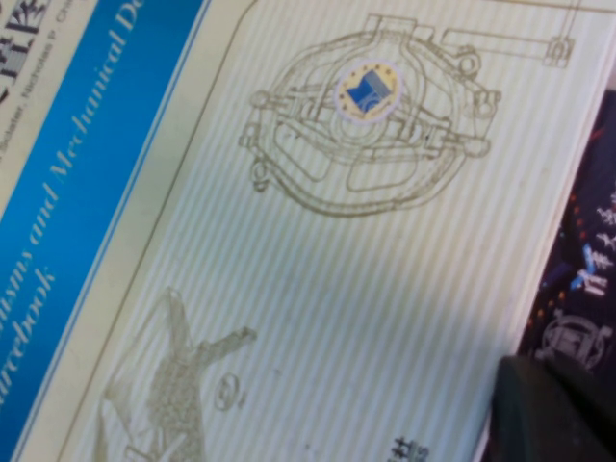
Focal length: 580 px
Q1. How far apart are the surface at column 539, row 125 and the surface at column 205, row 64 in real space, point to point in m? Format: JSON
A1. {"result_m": 0.087}

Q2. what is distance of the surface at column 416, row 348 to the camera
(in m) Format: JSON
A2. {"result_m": 0.122}

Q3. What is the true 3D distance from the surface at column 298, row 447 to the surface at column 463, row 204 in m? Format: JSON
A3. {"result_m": 0.063}

